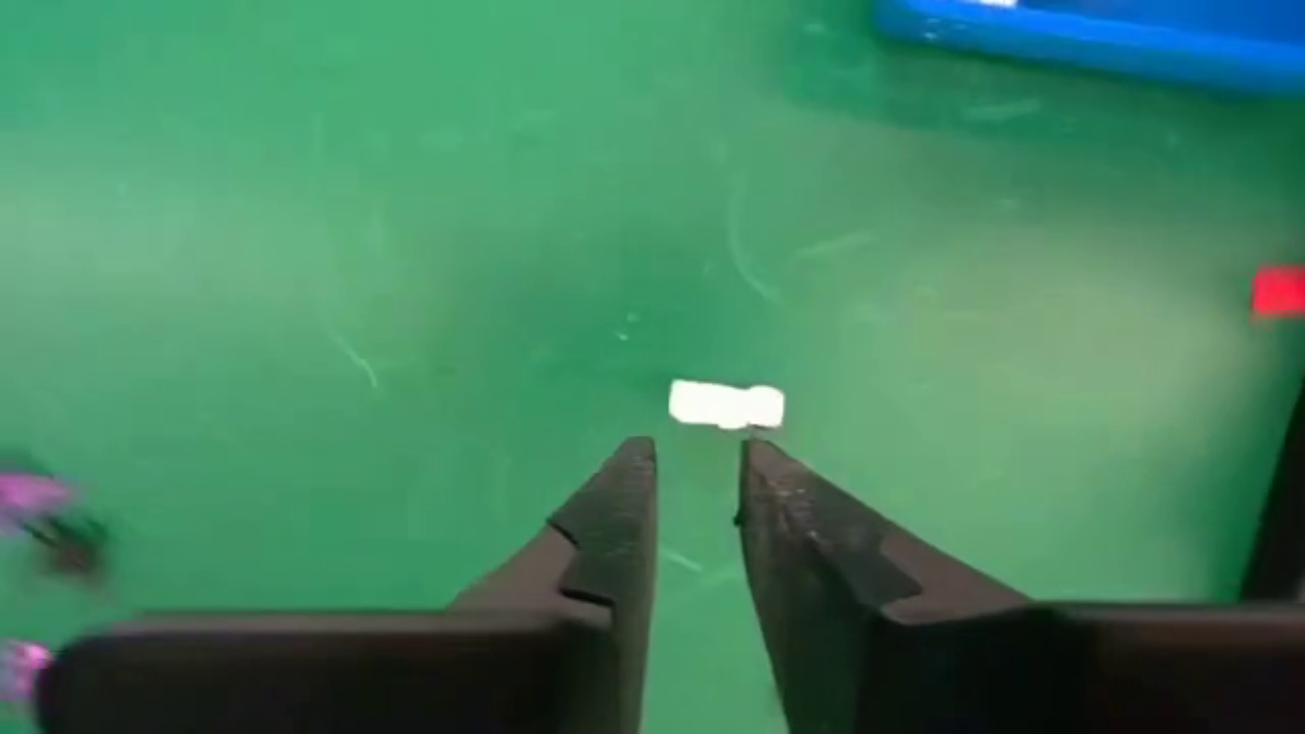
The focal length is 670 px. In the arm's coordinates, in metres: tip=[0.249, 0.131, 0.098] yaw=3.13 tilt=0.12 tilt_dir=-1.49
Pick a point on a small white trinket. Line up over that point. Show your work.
Small white trinket: pixel (726, 404)
Where the gripper would land: (689, 345)
Offset right in the picture ≈ 0.012 m
Offset up in the picture ≈ -0.019 m
Picture right, in the arm's axes = (cos(yaw), sin(yaw)) = (cos(3.13), sin(3.13)) = (-1.000, 0.012)
Picture up, in the arm's axes = (-sin(yaw), cos(yaw)) = (-0.012, -1.000)
Move = offset right × picture right + offset up × picture up = 0.012 × (-1.000, 0.012) + (-0.019) × (-0.012, -1.000) = (-0.012, 0.019) m
Goal = tip + move = (0.249, 0.131) + (-0.012, 0.019) = (0.237, 0.150) m
Distance to move = √((-0.012)² + 0.019²) = 0.022 m
Lined up to begin with (within 0.02 m)? 0.022 ≥ 0.02, so no
